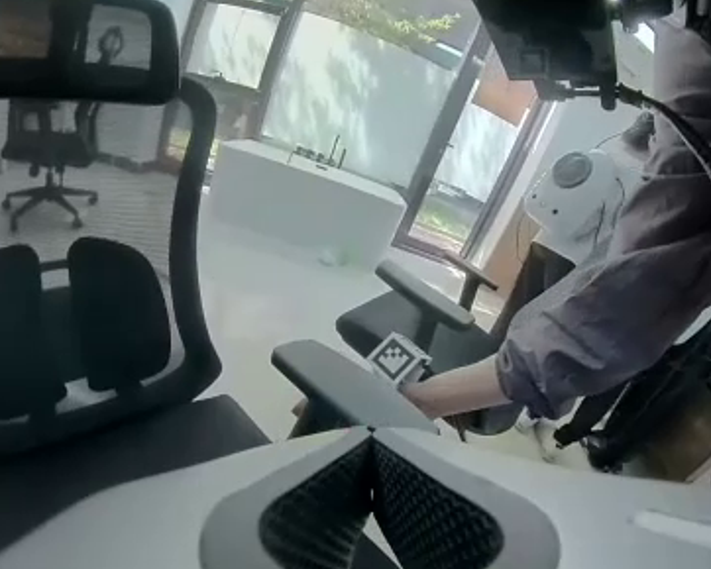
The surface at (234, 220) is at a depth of 2.17 metres.
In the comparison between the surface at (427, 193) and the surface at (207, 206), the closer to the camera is the surface at (207, 206).
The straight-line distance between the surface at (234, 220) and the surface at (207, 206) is 0.25 metres.
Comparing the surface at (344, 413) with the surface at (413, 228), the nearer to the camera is the surface at (344, 413).
